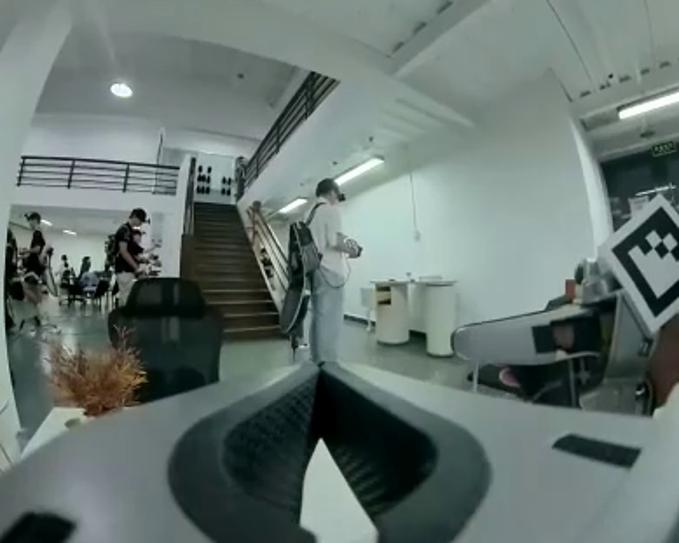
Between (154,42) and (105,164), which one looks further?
(105,164)

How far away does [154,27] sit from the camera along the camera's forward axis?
90.3cm

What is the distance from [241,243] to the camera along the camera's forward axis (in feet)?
14.75

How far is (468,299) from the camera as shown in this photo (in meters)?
2.63

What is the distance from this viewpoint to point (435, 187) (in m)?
2.91

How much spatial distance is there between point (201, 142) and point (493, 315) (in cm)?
716.6

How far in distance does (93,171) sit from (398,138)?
6.25 m

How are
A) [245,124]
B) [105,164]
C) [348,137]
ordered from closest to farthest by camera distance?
1. [348,137]
2. [105,164]
3. [245,124]

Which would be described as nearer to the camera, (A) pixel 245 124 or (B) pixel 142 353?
(B) pixel 142 353

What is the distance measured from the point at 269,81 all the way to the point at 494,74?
484.1 centimetres

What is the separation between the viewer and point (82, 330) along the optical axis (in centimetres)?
256.7

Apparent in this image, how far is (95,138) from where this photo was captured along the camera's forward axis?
4.01m

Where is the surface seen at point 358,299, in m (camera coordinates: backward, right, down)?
(-4.137, 0.302, 0.441)

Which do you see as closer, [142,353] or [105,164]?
[142,353]

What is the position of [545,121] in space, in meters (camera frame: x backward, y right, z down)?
(-1.821, 1.885, -1.274)

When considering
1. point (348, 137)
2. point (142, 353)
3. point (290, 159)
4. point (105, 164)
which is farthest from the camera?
point (105, 164)

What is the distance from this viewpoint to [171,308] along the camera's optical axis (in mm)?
1012

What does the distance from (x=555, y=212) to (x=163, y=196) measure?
6.65 m

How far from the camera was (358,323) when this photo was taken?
13.363 feet

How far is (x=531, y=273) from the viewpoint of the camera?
2.10 meters

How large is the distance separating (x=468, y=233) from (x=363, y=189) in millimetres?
1896

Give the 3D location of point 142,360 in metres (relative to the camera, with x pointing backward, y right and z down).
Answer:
(-0.915, -0.813, 0.398)

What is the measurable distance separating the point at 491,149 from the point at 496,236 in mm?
880
